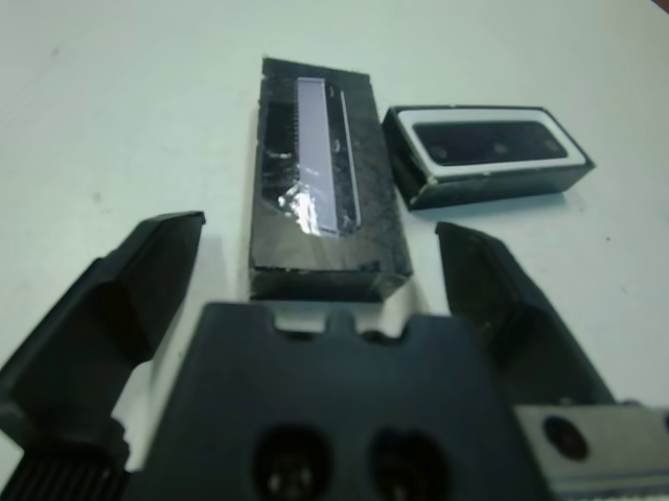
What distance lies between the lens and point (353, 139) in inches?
5.04

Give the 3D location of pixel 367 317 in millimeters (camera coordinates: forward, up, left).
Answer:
(120, -26, -20)

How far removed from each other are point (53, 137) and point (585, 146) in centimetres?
31.3

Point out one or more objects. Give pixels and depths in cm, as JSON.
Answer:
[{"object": "lid", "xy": [319, 177], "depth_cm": 11.4}]

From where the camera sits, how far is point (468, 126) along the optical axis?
158mm

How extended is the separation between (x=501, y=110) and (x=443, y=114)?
0.043 m

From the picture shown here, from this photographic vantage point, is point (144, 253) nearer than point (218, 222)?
Yes

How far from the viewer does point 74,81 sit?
150 mm

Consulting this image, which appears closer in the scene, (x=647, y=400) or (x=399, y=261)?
(x=399, y=261)

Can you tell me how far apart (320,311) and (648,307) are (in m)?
0.172

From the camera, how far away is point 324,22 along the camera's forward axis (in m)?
0.223

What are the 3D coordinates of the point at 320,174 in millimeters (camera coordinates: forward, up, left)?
(115, 29, -2)

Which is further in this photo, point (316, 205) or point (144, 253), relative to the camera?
point (316, 205)

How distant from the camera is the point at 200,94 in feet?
0.531

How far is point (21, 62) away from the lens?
15.0cm

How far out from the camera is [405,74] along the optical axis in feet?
0.688

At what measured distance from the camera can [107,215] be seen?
11.9 cm

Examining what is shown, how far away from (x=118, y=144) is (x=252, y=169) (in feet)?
0.194
